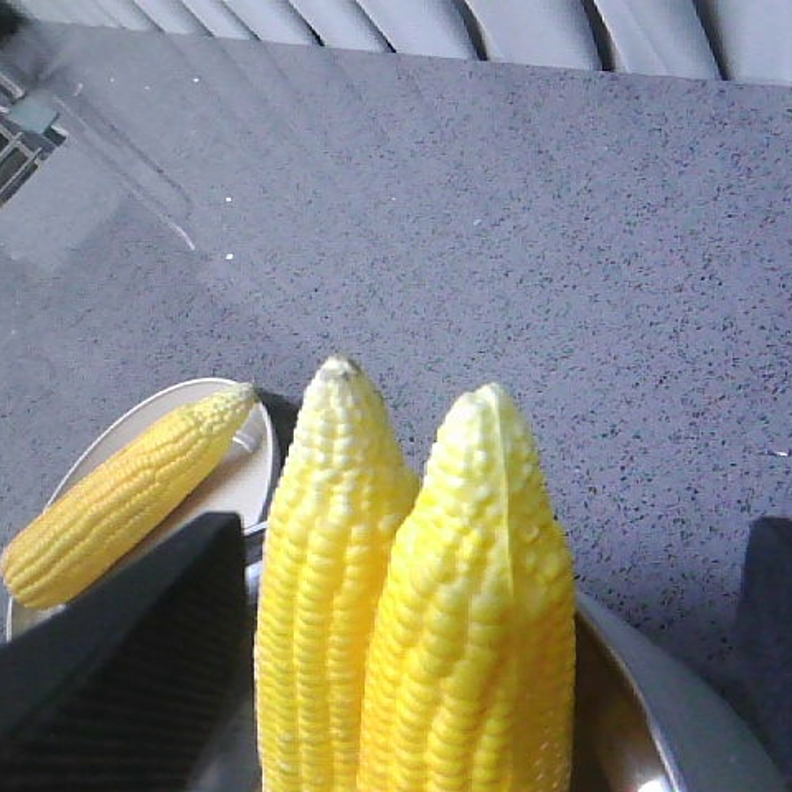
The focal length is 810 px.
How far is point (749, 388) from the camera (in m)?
0.348
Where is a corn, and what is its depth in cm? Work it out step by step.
Position in the image: (76, 540)
Edge pixels: (13, 595), (250, 386)
Size in pixels = √((250 - 13)² + (595 - 386)²) = 316 px
Real size ≈ 17.8 cm
Depth = focal length · real size / size in pixels = 810 · 17.8 / 316 = 45.6 cm
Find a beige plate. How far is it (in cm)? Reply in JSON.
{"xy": [238, 487], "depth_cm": 46.3}
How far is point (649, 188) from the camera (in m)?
0.445
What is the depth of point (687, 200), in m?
0.426
